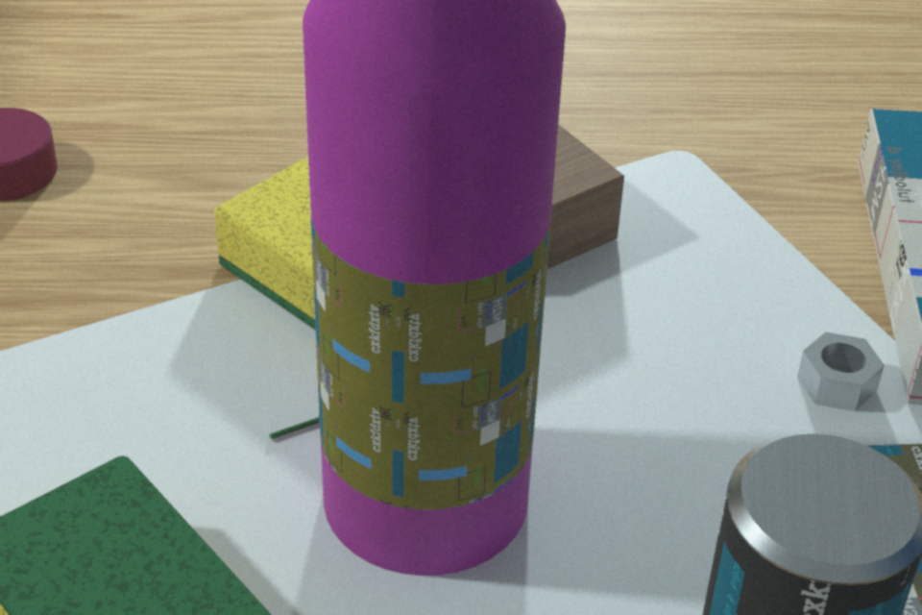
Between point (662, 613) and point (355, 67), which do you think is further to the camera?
point (662, 613)

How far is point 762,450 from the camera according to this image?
54.0cm

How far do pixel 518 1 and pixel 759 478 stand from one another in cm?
17.5

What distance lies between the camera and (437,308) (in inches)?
21.97

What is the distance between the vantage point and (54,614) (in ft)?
1.91

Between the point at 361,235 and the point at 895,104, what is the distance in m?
0.49

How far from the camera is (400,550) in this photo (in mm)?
643

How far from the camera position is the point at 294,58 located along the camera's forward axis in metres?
0.95

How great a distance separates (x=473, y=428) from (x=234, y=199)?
235 mm

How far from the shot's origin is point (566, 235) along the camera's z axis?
796mm

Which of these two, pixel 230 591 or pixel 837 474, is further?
pixel 230 591

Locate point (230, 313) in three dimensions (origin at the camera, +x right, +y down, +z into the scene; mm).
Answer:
(-111, 3, 771)

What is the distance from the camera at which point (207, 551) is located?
60.6 centimetres

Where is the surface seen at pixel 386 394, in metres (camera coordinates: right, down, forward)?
(-0.027, 0.032, 0.588)

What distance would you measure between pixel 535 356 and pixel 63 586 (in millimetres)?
196

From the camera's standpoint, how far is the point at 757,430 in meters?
0.72

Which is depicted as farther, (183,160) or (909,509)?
(183,160)
